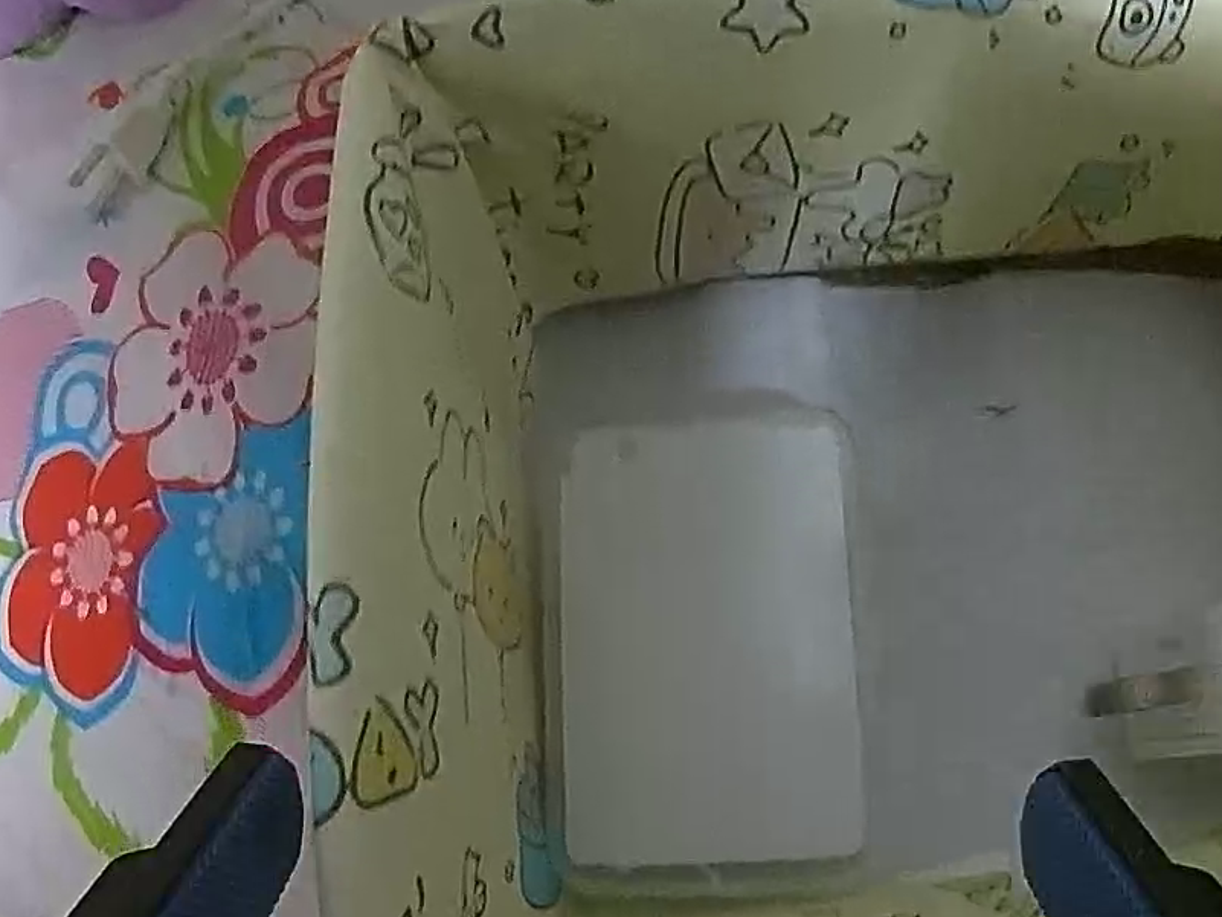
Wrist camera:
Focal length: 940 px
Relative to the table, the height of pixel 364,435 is 4 inches.
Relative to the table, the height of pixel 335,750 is 4 inches.
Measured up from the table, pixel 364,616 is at 4 inches.
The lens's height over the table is 8 inches.
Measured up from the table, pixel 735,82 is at 3 inches.
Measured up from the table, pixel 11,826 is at 0 inches.
